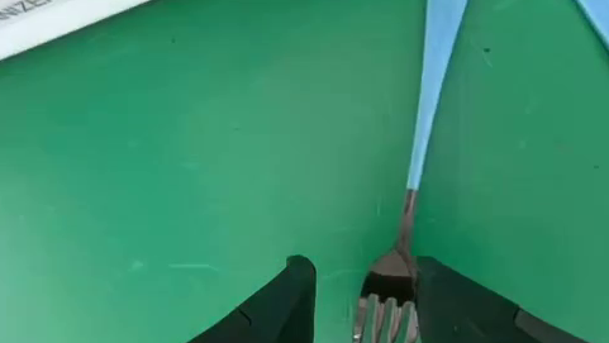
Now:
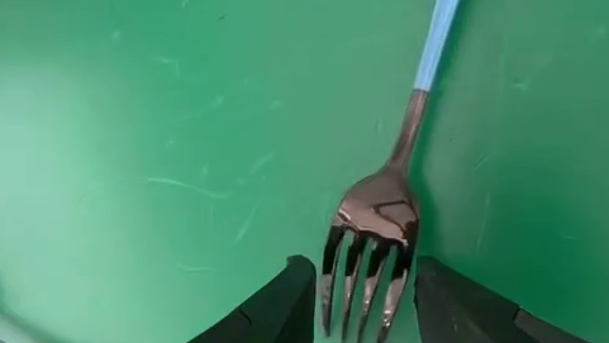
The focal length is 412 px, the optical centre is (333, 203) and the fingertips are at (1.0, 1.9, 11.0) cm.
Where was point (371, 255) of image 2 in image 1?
[389, 315]
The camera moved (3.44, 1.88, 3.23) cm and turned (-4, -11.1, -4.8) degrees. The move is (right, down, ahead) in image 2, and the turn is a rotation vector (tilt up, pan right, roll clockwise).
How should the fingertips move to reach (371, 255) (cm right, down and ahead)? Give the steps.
Match in image 1: (389, 315)
Lens distortion: small
Corrected for the turn = (389, 315) rotated by (4, 11.1, 4.8) degrees = (463, 297)
Shift in x = 463 − 371 = 92 px
Pixels from centre = 463 − 333 = 130 px
Depth = (focal length × move right − pixels from centre × move ahead) ÷ shift = (412 × 3.44 − 130 × 3.23) ÷ 92 = (1417.28 − 419.9) ÷ 92 = 997.38 ÷ 92 = 10.8 cm
Right of the camera = (x − centre x) × depth ÷ focal length = (371 − 333) × 10.8 ÷ 412 = 1.0 cm
Down from the camera = (y − centre y) × depth ÷ focal length = (255 − 203) × 10.8 ÷ 412 = 1.4 cm
Offset = (right, down, depth) − fingertips = (1.0, 1.4, 10.8) − (1.0, 1.9, 11.0) = (0.0, -0.5, -0.2) cm
Between the fingers? yes
